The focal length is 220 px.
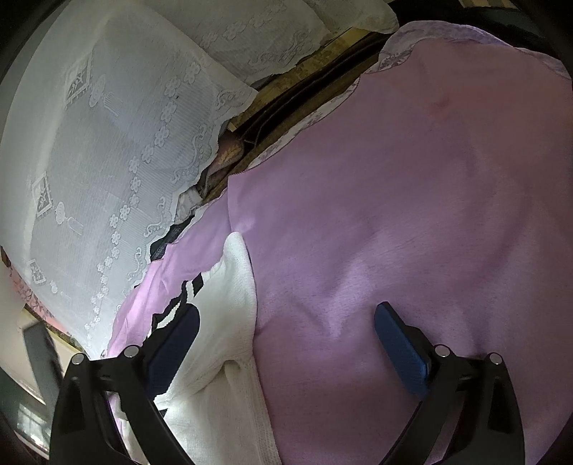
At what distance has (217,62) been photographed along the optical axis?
0.313 metres

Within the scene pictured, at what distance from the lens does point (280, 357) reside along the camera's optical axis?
124 mm

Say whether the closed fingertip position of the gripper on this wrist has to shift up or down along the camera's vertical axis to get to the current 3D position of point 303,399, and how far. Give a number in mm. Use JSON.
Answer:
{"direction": "down", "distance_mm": 48}

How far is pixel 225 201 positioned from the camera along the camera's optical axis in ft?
1.065

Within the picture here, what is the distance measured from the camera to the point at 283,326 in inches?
5.32

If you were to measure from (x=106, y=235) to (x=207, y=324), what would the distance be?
65.2 cm

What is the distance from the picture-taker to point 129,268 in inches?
24.75

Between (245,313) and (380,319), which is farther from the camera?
(245,313)

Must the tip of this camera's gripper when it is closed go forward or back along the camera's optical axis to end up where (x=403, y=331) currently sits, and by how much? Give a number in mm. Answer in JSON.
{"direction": "back", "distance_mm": 53}

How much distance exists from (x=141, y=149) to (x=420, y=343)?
61.3 cm

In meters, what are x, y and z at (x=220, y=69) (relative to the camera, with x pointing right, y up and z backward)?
(-0.136, 0.346, -0.324)

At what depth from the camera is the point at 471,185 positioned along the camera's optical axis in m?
0.083

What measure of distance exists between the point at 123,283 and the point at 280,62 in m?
0.862

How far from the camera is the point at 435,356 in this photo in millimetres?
59

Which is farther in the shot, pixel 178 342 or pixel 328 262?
pixel 328 262

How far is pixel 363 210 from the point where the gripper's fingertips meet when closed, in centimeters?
7.6

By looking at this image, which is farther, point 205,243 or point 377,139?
point 205,243

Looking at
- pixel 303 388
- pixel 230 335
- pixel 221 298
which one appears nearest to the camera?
pixel 303 388

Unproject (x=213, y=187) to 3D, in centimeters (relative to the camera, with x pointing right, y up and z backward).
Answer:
(-19.2, 14.2, -52.5)

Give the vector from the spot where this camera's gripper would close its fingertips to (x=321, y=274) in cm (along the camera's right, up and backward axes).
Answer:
(1.9, 1.7, -0.5)

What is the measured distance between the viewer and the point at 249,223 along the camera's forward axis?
0.253 meters

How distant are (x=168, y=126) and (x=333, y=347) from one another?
0.525 m

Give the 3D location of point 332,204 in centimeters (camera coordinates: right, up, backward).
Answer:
(3.3, 2.9, -16.3)

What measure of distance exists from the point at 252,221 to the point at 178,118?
0.352 meters

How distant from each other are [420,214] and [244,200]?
222 millimetres

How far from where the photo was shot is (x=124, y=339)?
16.48 inches

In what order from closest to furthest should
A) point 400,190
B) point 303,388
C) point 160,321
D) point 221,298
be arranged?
point 303,388, point 400,190, point 221,298, point 160,321
